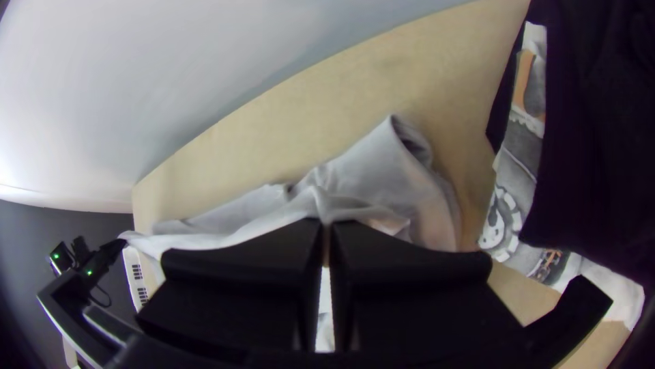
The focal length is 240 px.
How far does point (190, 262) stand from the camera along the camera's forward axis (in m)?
0.036

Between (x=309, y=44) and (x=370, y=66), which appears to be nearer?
(x=370, y=66)

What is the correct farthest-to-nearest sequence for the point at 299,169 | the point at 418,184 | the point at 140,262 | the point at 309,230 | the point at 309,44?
the point at 140,262
the point at 309,44
the point at 299,169
the point at 418,184
the point at 309,230

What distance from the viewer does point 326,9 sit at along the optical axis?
23.0cm

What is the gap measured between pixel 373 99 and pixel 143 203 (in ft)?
2.276

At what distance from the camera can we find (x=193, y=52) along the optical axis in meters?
0.239

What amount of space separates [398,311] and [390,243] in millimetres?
29

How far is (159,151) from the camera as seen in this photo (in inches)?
17.62

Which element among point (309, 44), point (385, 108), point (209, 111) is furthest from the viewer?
point (209, 111)

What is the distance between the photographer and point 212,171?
13.03 inches

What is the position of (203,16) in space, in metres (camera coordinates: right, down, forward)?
(-0.136, -0.153, 0.196)

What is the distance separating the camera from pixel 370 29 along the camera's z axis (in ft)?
0.872

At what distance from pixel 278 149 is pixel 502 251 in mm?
240

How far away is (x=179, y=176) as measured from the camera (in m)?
0.392

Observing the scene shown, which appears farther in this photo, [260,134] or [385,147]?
[260,134]

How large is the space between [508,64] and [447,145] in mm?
95

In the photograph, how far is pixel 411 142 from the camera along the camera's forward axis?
0.163m

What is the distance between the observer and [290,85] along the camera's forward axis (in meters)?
0.269

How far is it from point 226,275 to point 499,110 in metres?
0.201

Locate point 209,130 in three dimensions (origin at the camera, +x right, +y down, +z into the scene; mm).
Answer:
(-194, -42, 348)

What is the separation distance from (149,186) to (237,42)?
499 millimetres

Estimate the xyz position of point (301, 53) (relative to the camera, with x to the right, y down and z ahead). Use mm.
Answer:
(-36, -137, 290)

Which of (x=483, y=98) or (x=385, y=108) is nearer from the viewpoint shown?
(x=483, y=98)
